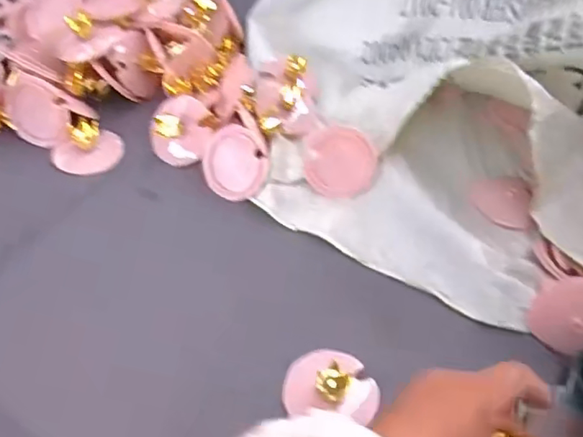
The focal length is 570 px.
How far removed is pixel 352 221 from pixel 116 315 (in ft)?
0.814

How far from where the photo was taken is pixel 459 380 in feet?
1.074

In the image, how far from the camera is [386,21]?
75.8cm

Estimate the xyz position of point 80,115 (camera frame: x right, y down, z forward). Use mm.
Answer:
(-227, -111, 613)

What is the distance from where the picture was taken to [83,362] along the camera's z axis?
19.87 inches

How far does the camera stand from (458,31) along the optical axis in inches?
28.32

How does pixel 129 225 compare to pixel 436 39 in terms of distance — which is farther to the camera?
pixel 436 39

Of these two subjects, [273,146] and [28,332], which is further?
[273,146]

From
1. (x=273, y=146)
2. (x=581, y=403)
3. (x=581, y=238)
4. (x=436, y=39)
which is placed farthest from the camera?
(x=436, y=39)

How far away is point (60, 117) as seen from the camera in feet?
1.997

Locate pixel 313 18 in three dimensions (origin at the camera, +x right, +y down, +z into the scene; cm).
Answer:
(3.0, -27.1, 77.2)

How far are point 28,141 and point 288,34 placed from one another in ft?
1.178

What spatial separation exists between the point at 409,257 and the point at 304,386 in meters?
0.178

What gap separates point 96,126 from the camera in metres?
0.619

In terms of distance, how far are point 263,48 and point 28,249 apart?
40.1cm

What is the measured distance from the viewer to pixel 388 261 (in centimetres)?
56.6

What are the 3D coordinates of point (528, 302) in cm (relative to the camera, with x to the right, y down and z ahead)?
(21.4, 7.6, 51.6)

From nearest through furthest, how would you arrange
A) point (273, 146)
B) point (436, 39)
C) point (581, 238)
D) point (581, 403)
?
point (581, 403)
point (581, 238)
point (273, 146)
point (436, 39)

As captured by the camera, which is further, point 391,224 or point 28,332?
point 391,224

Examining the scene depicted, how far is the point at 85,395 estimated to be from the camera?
1.618 ft

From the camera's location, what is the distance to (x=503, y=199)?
643 mm

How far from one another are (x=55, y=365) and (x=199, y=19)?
449mm

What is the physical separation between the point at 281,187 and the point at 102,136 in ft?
0.684
